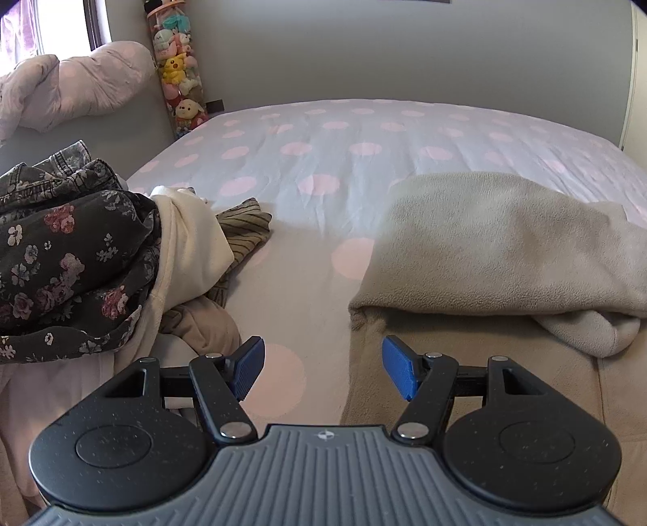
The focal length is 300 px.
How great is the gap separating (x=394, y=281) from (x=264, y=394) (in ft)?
0.526

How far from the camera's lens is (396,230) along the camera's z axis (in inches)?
13.09

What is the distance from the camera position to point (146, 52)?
44.95 inches

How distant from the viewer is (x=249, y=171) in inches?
22.97

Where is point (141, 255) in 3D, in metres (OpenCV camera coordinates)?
(-0.154, -0.014, 0.219)

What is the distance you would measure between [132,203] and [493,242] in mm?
333

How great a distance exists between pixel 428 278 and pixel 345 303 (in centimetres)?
9.3

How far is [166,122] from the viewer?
1.644 meters

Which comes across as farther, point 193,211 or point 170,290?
point 193,211

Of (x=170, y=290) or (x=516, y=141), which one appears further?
(x=516, y=141)

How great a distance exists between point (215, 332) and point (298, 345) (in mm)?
82

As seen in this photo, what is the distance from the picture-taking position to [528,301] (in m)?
0.232

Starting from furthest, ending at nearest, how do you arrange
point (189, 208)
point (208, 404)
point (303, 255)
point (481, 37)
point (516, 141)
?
point (481, 37)
point (516, 141)
point (303, 255)
point (189, 208)
point (208, 404)

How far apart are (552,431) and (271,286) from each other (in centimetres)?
32.4

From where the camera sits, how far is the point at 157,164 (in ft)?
2.427

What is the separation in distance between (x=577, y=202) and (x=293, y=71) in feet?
5.956

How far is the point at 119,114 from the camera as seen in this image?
1228 millimetres

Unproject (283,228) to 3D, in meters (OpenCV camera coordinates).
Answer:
(-0.061, -0.062, 0.428)

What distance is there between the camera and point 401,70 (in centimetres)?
147.1

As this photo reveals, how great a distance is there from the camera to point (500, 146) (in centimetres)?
61.6

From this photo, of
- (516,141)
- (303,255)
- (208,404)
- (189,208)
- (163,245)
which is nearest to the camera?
(208,404)

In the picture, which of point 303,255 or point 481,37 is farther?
point 481,37

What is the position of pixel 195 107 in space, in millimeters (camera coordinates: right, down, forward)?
(-860, -1084, 1649)
